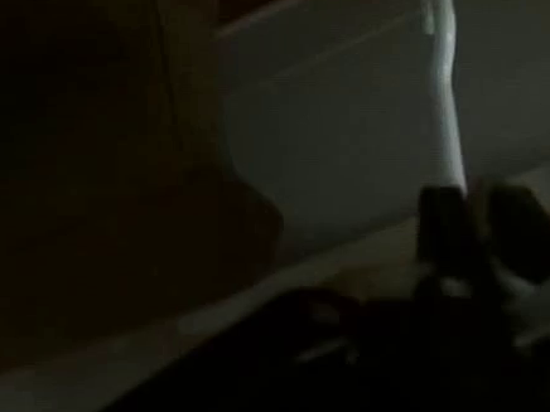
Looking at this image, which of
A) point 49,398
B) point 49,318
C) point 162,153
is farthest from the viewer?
point 49,398

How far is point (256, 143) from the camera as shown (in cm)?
152.1

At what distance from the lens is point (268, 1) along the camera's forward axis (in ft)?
5.687

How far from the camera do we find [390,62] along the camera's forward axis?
4.870 ft

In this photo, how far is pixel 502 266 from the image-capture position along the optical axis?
0.489 ft

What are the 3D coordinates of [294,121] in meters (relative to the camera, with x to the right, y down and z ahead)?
(0.032, -0.139, 1.505)

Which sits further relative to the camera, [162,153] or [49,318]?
[49,318]

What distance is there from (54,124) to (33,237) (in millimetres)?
165

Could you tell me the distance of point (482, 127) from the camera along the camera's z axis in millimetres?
1356

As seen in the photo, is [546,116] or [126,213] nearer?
[126,213]

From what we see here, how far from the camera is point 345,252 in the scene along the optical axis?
1345mm

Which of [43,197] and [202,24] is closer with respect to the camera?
[43,197]

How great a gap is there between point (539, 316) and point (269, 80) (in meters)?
1.464

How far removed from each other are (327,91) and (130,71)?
0.411 meters

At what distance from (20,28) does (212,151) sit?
30.0cm

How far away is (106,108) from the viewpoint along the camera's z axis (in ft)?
3.929

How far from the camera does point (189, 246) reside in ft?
3.994

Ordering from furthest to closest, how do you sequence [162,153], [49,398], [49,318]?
[49,398] > [49,318] > [162,153]

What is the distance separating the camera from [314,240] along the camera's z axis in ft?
4.533

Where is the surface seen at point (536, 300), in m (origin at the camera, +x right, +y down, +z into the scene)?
(0.038, 0.014, 0.133)

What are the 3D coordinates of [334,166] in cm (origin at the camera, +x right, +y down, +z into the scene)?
(9.3, -6.1, 143.0)

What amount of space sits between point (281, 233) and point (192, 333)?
0.203 m

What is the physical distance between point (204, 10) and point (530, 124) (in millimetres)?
508
